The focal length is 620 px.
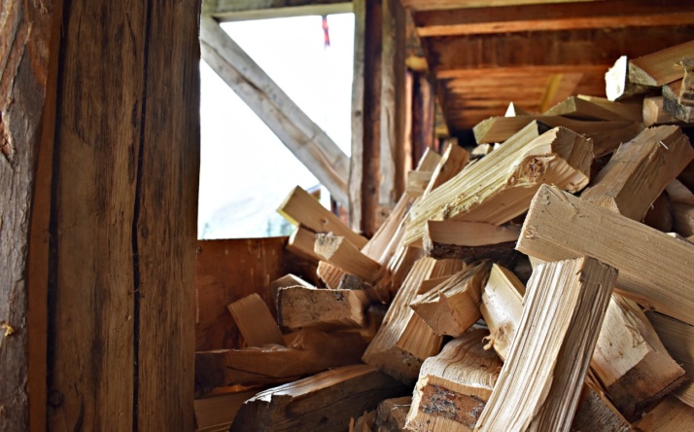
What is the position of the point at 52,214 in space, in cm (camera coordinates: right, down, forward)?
(-66, 0, 138)

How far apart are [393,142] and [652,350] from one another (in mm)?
2894

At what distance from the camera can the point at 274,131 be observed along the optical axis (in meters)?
4.43

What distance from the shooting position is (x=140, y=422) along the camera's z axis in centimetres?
159

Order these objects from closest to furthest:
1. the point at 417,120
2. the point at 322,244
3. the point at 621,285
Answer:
the point at 621,285 < the point at 322,244 < the point at 417,120

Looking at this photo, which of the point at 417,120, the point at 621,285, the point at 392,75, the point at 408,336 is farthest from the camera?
the point at 417,120

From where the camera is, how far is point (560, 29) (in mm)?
4949

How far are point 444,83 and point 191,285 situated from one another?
5529 mm

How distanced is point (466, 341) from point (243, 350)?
2.49 feet

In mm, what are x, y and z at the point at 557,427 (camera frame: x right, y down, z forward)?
(419, 421, 1238)

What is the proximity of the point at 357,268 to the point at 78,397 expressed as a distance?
1.35 m

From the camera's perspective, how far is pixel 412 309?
2.01 meters

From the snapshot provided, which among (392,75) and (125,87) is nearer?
(125,87)

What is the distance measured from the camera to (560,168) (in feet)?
5.74

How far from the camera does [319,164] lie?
4312 millimetres

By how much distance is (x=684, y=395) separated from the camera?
4.79ft

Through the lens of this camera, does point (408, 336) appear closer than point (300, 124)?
Yes

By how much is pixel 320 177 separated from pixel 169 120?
262 centimetres

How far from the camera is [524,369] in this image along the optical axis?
51.6 inches

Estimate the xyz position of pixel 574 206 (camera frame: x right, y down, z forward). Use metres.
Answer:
(0.54, -0.02, 1.49)

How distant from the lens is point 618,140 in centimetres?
231

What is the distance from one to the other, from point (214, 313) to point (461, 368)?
1442 mm

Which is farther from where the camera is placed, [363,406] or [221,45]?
[221,45]
